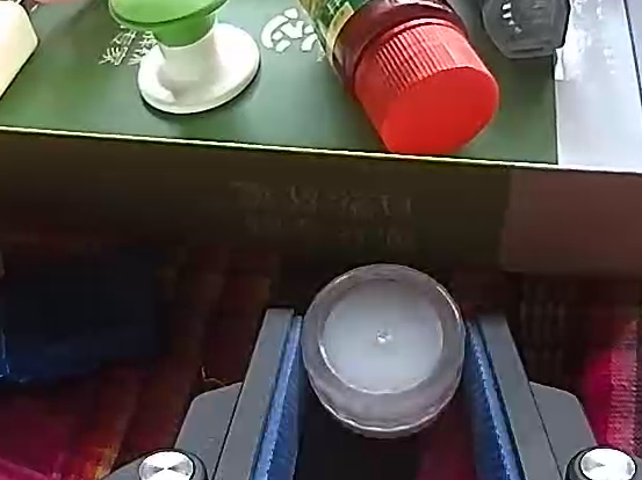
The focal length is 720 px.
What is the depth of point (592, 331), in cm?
13.6
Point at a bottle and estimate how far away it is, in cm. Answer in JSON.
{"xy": [396, 42], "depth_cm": 15.1}
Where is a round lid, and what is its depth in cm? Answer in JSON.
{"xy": [383, 335], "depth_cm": 11.4}
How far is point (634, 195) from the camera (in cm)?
12.1
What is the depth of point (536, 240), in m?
0.134
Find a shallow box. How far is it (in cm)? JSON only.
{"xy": [590, 173], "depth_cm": 11.8}
